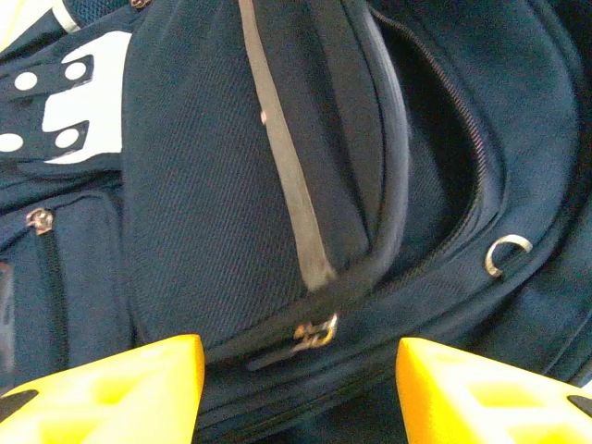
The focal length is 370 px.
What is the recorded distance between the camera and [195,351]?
8.7cm

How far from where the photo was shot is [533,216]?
0.11 meters

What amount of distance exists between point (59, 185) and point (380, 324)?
18.5 cm

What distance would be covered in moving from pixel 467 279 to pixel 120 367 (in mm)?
98

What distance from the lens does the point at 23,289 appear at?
0.605 feet

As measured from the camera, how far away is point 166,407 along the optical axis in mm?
69

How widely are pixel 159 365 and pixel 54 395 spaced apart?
0.02 m

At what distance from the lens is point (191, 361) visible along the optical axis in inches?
3.28

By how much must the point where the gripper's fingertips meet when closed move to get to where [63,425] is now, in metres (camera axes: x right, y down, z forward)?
(-0.039, -0.002, -0.035)

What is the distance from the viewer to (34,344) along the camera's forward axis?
0.17 metres

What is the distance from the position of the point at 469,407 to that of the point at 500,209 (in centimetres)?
7.4

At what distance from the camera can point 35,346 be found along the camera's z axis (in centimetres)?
17.2

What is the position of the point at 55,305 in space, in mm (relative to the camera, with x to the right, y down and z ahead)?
(-116, 40, 177)

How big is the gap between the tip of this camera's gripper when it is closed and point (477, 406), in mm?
44

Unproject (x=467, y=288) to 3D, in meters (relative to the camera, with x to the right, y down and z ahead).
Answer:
(0.054, 0.020, 0.113)

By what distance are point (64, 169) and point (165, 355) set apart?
0.17 m

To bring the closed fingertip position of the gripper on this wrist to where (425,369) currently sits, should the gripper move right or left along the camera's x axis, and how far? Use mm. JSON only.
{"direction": "right", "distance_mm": 26}

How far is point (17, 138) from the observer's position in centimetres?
21.8

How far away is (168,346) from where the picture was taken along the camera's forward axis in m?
0.08

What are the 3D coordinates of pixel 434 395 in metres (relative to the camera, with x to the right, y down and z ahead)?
(0.028, 0.034, 0.072)

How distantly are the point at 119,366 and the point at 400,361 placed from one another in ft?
0.21
